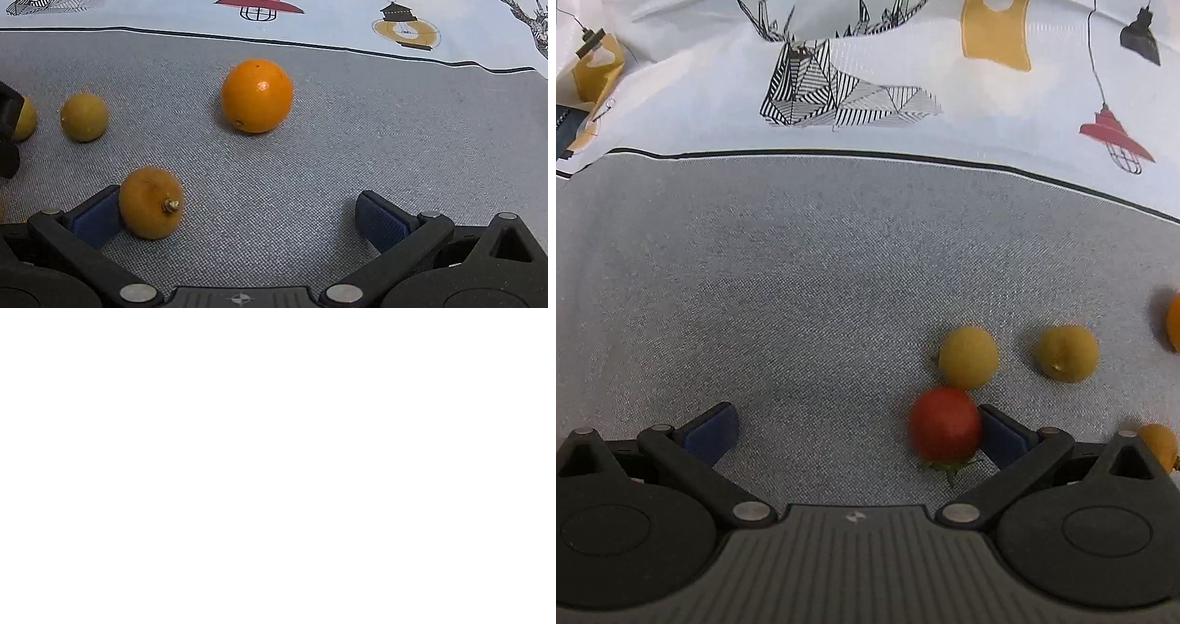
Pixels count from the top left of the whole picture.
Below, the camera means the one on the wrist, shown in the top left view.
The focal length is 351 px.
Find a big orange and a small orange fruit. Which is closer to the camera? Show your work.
Big orange: pixel (256, 96), depth ~ 17.3 cm
Small orange fruit: pixel (151, 210), depth ~ 12.9 cm
Comparison: 12.9 < 17.3
Closer: small orange fruit
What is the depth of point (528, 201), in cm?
14.3
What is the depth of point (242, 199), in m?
0.152
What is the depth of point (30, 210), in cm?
13.8
